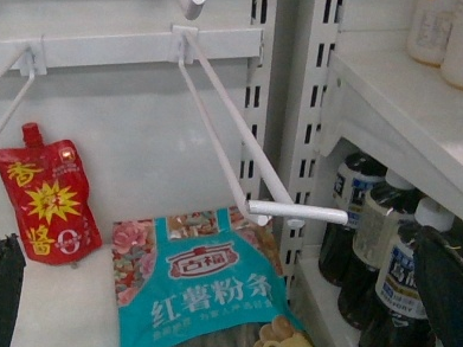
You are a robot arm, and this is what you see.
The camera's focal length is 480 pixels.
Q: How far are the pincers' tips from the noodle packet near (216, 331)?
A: 0.357 m
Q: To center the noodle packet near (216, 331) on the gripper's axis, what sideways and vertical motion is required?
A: 0.031 m right, 0.286 m down
